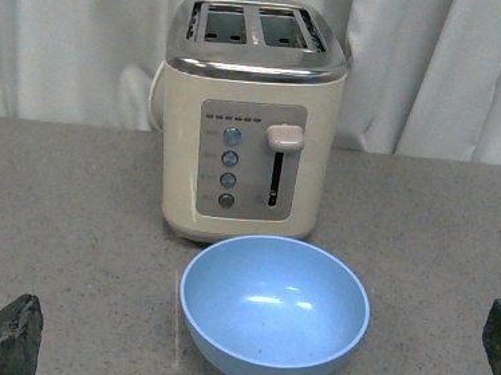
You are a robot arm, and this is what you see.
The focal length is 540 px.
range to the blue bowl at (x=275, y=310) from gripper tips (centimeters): 34
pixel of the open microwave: not in this picture
